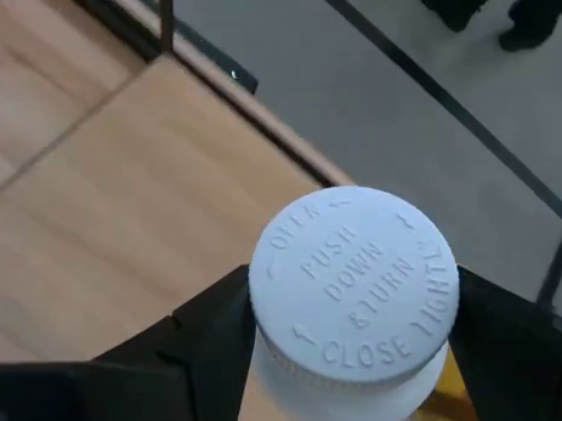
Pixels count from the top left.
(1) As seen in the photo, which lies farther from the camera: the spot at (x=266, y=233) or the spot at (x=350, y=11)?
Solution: the spot at (x=350, y=11)
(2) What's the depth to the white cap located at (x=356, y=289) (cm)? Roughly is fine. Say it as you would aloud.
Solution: nine centimetres
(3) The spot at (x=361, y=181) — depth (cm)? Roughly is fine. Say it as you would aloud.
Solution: one hundred thirty-four centimetres
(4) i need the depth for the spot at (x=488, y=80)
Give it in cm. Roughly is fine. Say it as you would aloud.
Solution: one hundred sixty-one centimetres
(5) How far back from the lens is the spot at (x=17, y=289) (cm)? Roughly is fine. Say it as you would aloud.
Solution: twenty-six centimetres
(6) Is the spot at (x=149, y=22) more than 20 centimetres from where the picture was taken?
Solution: yes
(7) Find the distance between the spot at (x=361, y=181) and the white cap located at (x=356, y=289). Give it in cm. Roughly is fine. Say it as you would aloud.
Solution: one hundred twenty-eight centimetres
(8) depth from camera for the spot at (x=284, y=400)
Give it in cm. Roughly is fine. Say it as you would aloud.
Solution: eleven centimetres
